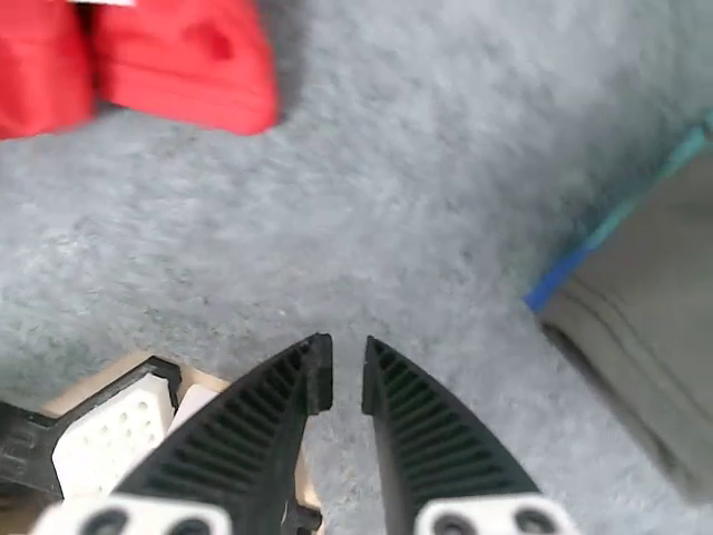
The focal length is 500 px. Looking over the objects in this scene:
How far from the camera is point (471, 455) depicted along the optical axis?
0.299ft

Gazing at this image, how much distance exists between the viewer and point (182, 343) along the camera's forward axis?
0.750 feet

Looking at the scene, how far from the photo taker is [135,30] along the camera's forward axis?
0.165 metres

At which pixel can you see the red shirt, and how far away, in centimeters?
(167,67), 17.4 centimeters

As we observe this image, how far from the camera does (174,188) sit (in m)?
0.207

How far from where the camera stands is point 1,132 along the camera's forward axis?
0.173 metres

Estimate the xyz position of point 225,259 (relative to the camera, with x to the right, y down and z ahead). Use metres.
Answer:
(-0.062, -0.004, 0.218)

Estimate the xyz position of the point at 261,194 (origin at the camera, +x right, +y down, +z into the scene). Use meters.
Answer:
(-0.045, -0.031, 0.210)

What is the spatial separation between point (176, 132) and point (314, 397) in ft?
0.431

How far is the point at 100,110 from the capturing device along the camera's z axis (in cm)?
19.6

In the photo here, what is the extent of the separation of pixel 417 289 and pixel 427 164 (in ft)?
0.185

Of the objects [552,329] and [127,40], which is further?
[552,329]

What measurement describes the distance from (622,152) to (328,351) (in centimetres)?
16.3

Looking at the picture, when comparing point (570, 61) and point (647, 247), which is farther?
point (570, 61)

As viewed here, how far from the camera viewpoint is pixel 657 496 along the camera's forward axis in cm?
28.1

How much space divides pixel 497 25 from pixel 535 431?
0.193 metres

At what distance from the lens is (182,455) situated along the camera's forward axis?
0.088 meters

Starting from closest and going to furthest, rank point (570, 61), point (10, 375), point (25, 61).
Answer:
point (25, 61) < point (570, 61) < point (10, 375)
